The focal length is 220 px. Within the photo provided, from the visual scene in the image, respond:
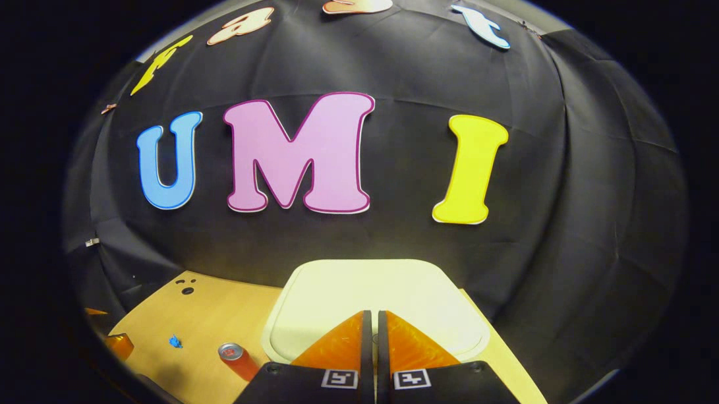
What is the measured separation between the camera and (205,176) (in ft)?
1.453

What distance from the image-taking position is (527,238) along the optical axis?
0.480 m

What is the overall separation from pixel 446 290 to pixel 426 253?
0.326 m

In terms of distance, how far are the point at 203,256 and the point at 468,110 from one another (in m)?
0.906

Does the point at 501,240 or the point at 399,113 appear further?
the point at 501,240

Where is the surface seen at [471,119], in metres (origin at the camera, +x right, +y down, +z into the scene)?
(0.246, -0.219, 0.396)

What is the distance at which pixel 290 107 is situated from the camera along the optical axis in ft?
1.328

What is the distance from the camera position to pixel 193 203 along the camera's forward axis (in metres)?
0.466

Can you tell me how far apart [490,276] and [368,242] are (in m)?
0.411

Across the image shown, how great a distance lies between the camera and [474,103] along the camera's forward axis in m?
0.389

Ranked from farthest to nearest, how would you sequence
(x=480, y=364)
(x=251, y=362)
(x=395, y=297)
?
(x=251, y=362), (x=395, y=297), (x=480, y=364)

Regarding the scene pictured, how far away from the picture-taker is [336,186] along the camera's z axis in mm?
459

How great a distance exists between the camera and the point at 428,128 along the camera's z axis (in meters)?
0.414

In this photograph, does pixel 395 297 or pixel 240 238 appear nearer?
pixel 395 297

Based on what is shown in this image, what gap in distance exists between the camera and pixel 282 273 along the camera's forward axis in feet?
1.863

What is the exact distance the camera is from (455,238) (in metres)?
0.491

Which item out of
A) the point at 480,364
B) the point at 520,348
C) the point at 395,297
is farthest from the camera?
the point at 520,348

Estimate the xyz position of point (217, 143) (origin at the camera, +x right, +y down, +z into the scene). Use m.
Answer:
(-0.352, -0.174, 0.418)

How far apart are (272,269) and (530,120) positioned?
874 mm

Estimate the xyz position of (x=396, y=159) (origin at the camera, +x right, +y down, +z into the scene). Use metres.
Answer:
(0.077, -0.105, 0.438)

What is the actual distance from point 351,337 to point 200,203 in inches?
23.01

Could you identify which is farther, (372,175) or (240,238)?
(240,238)

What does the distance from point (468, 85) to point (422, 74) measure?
0.112 m
